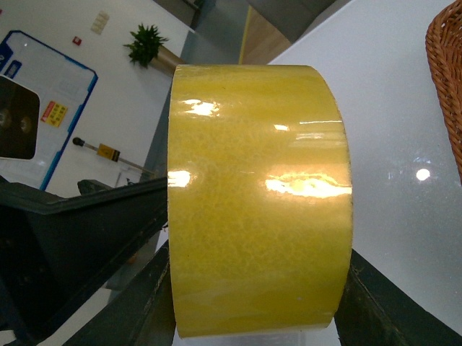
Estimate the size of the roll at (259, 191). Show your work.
Physical size: about 8.3 cm
Endpoints: (257, 65), (262, 331)
Apparent size = sqrt((262 - 257)^2 + (331 - 65)^2) = 266 px
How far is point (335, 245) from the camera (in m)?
0.074
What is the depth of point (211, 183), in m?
0.072
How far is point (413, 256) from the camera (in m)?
0.300
